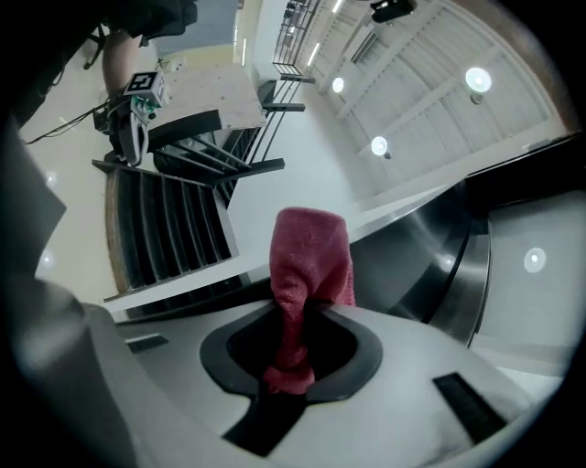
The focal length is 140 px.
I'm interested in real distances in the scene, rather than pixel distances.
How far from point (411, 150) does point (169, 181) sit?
545.3 cm

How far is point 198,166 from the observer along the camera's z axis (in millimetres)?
1557

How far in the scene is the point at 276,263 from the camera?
0.099 meters

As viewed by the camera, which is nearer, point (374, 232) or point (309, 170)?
point (374, 232)

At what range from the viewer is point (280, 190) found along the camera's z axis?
341.1cm

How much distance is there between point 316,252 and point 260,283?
0.060 meters

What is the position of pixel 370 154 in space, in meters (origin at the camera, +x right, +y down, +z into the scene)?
(2.686, -2.623, 4.159)

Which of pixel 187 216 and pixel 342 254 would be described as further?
pixel 187 216

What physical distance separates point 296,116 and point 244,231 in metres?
3.992

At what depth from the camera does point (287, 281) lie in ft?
0.310

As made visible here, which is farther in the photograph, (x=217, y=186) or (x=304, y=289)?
(x=217, y=186)

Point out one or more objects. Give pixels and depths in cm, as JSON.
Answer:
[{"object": "cloth", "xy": [308, 274], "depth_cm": 9.4}]

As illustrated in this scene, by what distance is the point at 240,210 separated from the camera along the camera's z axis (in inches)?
122.24

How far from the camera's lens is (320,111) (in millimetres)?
4180

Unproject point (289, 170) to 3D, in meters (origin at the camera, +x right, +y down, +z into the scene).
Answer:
(-0.124, -1.574, 3.524)

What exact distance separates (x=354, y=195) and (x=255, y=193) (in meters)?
3.064

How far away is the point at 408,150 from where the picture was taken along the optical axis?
2.982m

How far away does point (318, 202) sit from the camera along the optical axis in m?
3.680
